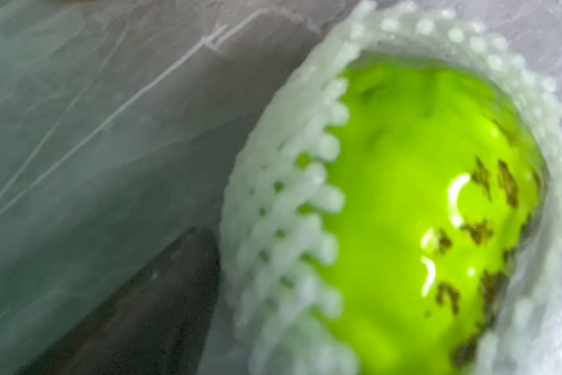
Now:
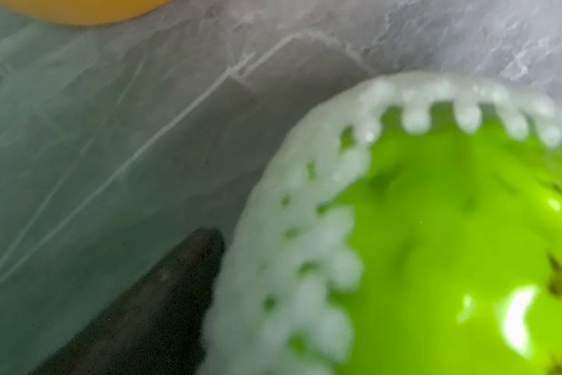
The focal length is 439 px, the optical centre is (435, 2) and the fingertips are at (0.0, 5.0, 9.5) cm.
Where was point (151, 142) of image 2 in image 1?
[133, 99]
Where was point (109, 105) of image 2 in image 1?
[94, 68]
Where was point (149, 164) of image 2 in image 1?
[131, 118]
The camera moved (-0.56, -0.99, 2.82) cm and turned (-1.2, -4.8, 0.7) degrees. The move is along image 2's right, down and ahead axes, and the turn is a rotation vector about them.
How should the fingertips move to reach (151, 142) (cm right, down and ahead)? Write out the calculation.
Match in image 1: (133, 99)
Lens distortion: small
Corrected for the turn = (133, 99) rotated by (1.2, 4.8, -0.7) degrees = (187, 88)
Shift in y = 88 - 142 = -54 px
Pixels from centre = 88 - 2 = 86 px
Depth = (focal length × move down - pixels from centre × move ahead) / shift = (439 × (-0.99) - 86 × 2.82) / (-54) = (-434.61 - 242.52) / (-54) = -677.13 / (-54) = 12.5 cm
Right of the camera ≈ -8.0 cm
Down from the camera ≈ 3.8 cm
From the fingertips = (right, down, depth) - fingertips = (-8.0, 3.8, 12.5) - (0.0, 5.0, 9.5) = (-8.0, -1.2, 3.0) cm
Between the fingers? no
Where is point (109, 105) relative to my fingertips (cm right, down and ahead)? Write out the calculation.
Match in image 1: (94, 68)
Lens distortion: small
Corrected for the turn = (94, 68) rotated by (1.2, 4.8, -0.7) degrees = (151, 59)
Shift in y = 59 - 105 = -46 px
Pixels from centre = 59 - 2 = 57 px
Depth = (focal length × move down - pixels from centre × move ahead) / shift = (439 × (-0.99) - 57 × 2.82) / (-46) = (-434.61 - 160.74) / (-46) = -595.35 / (-46) = 12.9 cm
Right of the camera ≈ -9.5 cm
Down from the camera ≈ 2.9 cm
From the fingertips = (right, down, depth) - fingertips = (-9.5, 2.9, 12.9) - (0.0, 5.0, 9.5) = (-9.5, -2.1, 3.4) cm
Between the fingers? no
